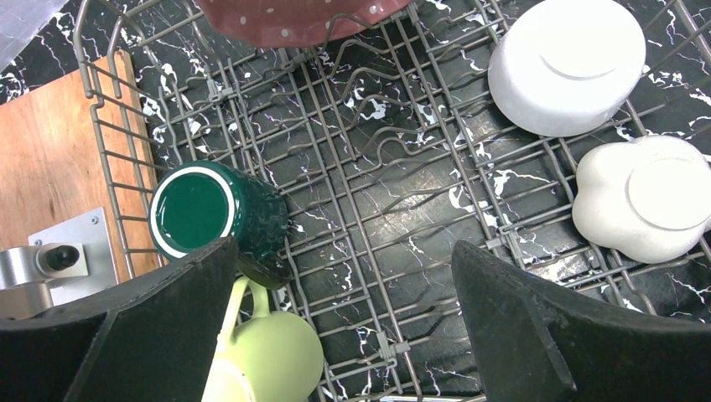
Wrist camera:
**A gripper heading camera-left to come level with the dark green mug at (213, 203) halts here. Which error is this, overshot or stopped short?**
Stopped short

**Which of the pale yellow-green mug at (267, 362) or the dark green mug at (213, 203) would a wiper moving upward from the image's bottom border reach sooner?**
The pale yellow-green mug

